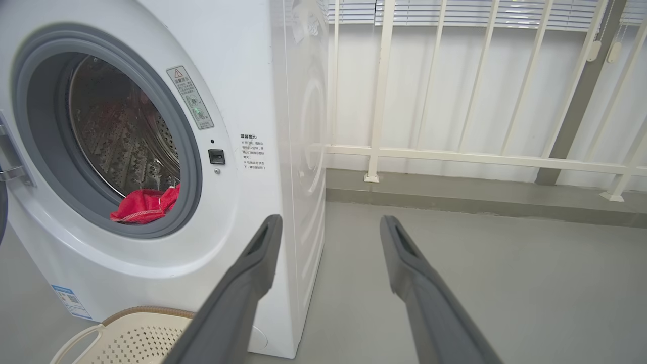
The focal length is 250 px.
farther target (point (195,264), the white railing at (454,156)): white railing at (454,156)
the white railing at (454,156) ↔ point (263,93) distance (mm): 1161
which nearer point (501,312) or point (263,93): point (263,93)
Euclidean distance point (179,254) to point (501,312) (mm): 818
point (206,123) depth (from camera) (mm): 332
